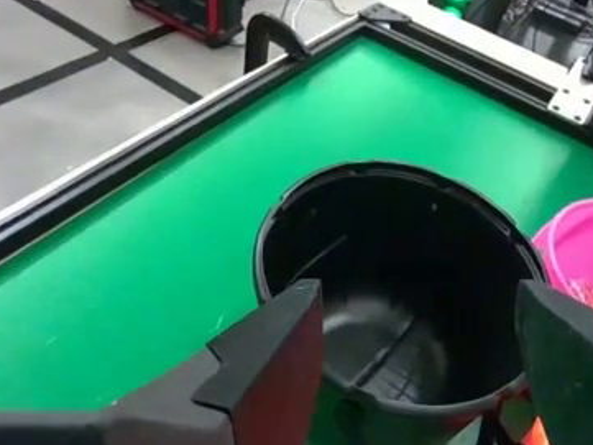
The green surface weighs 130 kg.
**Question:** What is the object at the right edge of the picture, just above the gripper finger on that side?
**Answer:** It is a bright pink round container, partly cut off by the edge of the picture.

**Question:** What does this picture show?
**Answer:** A robot gripper's two dark fingers are over a green surface with a black bucket on it and a pink container at the right edge.

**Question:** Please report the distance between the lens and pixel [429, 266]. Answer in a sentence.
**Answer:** The camera is separated from pixel [429, 266] by 0.396 m.

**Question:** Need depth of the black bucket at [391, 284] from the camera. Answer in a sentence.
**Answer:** As far as I can tell, the black bucket at [391, 284] is 0.420 m from the camera.

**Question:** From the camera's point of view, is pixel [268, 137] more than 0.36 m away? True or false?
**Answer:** true

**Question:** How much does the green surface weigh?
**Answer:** The green surface weighs 130 kg.

